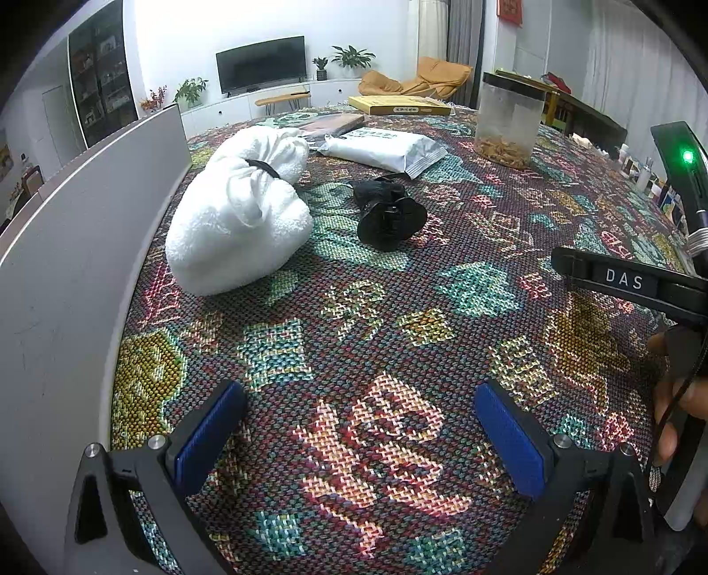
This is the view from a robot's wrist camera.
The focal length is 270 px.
Between point (x=195, y=188) and point (x=504, y=487), the one lying at greater depth is point (x=195, y=188).
Point (x=506, y=366) sits 4.5 in from the camera.
From the viewpoint of this photo, point (x=131, y=378) is 4.2 in away.
The depth of point (x=290, y=285) is 5.8 in.
The distance separating point (x=506, y=366) and point (x=195, y=188) is roughly 6.7 in.
